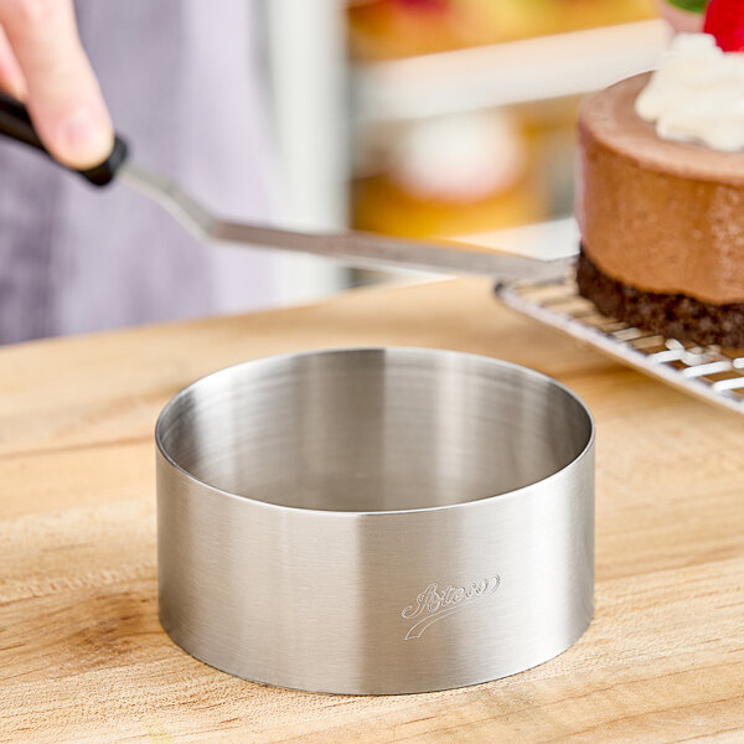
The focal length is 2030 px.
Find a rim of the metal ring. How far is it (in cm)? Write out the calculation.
Pixel: (378, 350)
Edges: (155, 432), (594, 424)
Span in pixels = sqrt((594 - 155)**2 + (432 - 424)**2) = 439 px
True span ~ 10.5 cm
Distance from the camera = focal length * true span / span in pixels = 2030 * 10.5 / 439 = 48.6 cm
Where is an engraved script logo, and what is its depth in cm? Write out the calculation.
Pixel: (445, 603)
Edges: (404, 619), (500, 578)
Span in pixels = sqrt((500 - 404)**2 + (619 - 578)**2) = 104 px
True span ~ 2.3 cm
Distance from the camera = focal length * true span / span in pixels = 2030 * 2.3 / 104 = 44.9 cm
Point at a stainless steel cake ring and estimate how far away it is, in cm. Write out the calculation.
Pixel: (376, 520)
Edges: (160, 520), (592, 520)
Span in pixels = 592 - 160 = 432 px
True span ~ 9.8 cm
Distance from the camera = focal length * true span / span in pixels = 2030 * 9.8 / 432 = 46.1 cm
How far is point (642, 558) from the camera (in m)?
0.518
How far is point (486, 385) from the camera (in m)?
0.512
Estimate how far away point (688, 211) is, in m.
0.615
